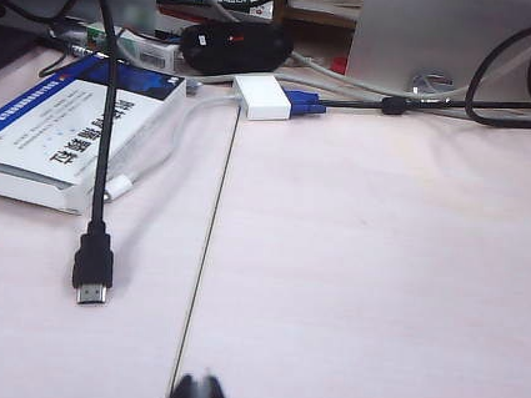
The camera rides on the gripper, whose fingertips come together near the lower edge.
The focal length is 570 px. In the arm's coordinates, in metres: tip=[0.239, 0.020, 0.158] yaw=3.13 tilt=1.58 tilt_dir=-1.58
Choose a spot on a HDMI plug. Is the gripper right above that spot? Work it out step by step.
HDMI plug: at (91, 272)
Going straight down, the gripper lands: below the picture
Error right in the picture ≈ -0.067 m
Error up in the picture ≈ 0.174 m
Picture right, in the arm's axes = (cos(yaw), sin(yaw)) = (cos(3.13), sin(3.13)) = (-1.000, 0.012)
Picture up, in the arm's axes = (-sin(yaw), cos(yaw)) = (-0.012, -1.000)
Move = error right × picture right + error up × picture up = -0.067 × (-1.000, 0.012) + 0.174 × (-0.012, -1.000) = (0.065, -0.175) m
New position = tip + move = (0.239, 0.020) + (0.065, -0.175) = (0.304, -0.155) m
Distance to move = √(0.065² + (-0.175)²) = 0.187 m
Lined up (within 0.02 m)? 0.187 ≥ 0.02, so no
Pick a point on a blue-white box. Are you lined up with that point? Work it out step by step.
Blue-white box: at (58, 130)
Going straight down, the gripper lands: below the picture
Error right in the picture ≈ -0.123 m
Error up in the picture ≈ 0.300 m
Picture right, in the arm's axes = (cos(yaw), sin(yaw)) = (cos(3.13), sin(3.13)) = (-1.000, 0.012)
Picture up, in the arm's axes = (-sin(yaw), cos(yaw)) = (-0.012, -1.000)
Move = error right × picture right + error up × picture up = -0.123 × (-1.000, 0.012) + 0.300 × (-0.012, -1.000) = (0.119, -0.301) m
New position = tip + move = (0.239, 0.020) + (0.119, -0.301) = (0.358, -0.281) m
Distance to move = √(0.119² + (-0.301)²) = 0.324 m
Lined up (within 0.02 m)? 0.324 ≥ 0.02, so no
